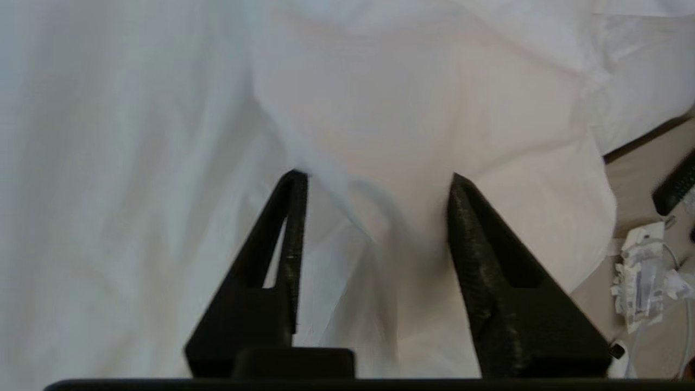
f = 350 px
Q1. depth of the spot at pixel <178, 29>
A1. 184 mm

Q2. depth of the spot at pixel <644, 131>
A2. 505 mm

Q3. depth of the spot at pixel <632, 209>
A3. 595 mm

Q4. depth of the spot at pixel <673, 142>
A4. 634 mm

